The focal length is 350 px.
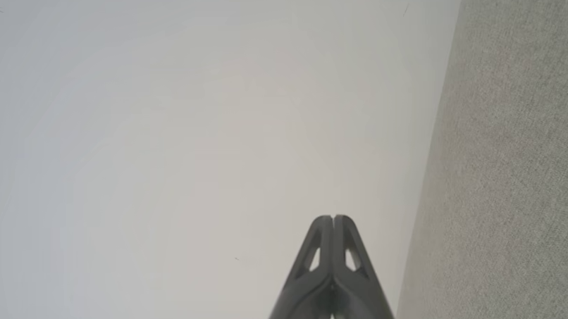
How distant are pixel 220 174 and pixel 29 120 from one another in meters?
0.291

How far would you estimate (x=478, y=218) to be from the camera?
24.4cm

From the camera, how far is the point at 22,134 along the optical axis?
581 mm

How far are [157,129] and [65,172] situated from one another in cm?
17.7

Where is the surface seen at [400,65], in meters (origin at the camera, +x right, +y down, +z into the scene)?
(0.179, -0.145, 0.524)

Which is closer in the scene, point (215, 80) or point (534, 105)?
point (534, 105)

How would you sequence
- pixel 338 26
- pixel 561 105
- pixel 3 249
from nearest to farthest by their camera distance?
pixel 561 105 → pixel 338 26 → pixel 3 249

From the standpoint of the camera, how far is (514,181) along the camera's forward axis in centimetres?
20.1

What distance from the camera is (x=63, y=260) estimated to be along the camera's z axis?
699 mm

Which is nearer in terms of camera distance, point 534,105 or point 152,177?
point 534,105

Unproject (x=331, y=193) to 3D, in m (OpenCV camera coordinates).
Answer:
(0.083, 0.060, 0.604)

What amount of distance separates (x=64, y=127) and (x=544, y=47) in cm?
62.6

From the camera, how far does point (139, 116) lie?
1.863 feet

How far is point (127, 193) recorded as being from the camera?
63.1cm

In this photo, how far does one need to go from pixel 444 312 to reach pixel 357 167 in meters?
0.304

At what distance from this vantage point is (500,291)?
0.211m

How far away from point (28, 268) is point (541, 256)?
0.828 meters

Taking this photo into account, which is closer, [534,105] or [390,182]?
[534,105]

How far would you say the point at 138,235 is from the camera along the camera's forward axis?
26.53 inches

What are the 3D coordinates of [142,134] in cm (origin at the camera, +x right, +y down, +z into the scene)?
(-22.2, -3.9, 58.1)

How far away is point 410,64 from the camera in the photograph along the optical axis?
0.524 m

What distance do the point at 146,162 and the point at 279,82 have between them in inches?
10.13

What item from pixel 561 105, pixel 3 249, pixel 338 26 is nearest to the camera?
pixel 561 105
